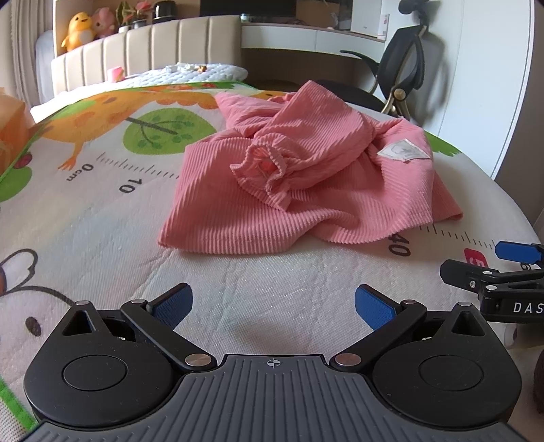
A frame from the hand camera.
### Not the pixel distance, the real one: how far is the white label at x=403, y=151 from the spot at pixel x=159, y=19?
197.1 centimeters.

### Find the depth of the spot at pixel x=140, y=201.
24.5 centimeters.

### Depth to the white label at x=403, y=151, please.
25.2 centimeters.

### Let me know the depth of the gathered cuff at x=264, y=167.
22.1 centimeters.

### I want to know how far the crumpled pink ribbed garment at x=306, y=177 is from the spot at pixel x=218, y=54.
137.7 centimeters.

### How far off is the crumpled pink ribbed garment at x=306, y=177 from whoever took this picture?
23.2 centimeters.

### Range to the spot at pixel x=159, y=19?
125.6 centimeters.

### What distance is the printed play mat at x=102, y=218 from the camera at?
22.1 centimeters.

